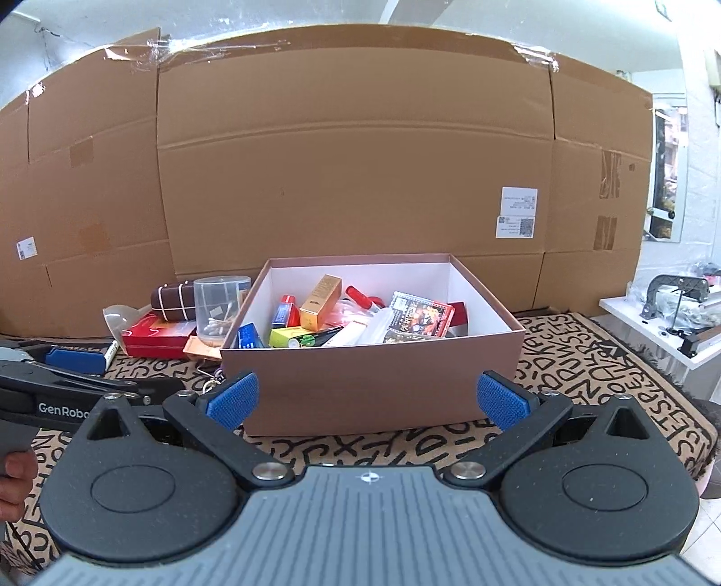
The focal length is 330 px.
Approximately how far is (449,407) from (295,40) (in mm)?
553

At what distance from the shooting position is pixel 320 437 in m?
0.346

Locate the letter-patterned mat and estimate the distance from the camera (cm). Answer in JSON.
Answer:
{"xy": [600, 374], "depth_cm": 41.3}

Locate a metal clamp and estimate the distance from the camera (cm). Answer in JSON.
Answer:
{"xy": [653, 292], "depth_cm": 54.2}

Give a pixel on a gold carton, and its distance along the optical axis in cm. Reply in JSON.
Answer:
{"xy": [320, 298], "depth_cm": 42.9}

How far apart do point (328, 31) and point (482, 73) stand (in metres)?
0.257

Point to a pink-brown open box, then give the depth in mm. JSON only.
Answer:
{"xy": [370, 383], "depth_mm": 318}

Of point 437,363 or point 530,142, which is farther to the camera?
point 530,142

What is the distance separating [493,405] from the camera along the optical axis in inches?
4.31

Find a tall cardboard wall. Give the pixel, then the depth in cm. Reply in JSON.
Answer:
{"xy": [352, 171], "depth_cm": 49.3}

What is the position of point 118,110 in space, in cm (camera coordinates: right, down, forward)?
(-43.5, -31.3, 39.5)

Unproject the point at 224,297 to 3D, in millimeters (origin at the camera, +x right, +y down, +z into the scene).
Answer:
(-206, 8, 444)

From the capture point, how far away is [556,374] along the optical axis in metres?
0.429

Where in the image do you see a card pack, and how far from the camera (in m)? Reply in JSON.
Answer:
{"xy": [419, 316], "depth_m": 0.451}

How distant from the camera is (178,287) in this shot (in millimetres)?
493

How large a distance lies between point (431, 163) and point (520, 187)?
16.9 centimetres

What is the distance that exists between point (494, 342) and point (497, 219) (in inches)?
11.99

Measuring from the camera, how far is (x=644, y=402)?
1.107ft

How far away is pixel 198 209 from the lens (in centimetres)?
48.9

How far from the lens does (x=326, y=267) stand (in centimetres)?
54.5

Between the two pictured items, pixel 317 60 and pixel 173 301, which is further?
pixel 173 301

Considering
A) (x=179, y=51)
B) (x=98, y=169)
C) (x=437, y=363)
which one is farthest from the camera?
(x=98, y=169)

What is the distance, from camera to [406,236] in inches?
21.43
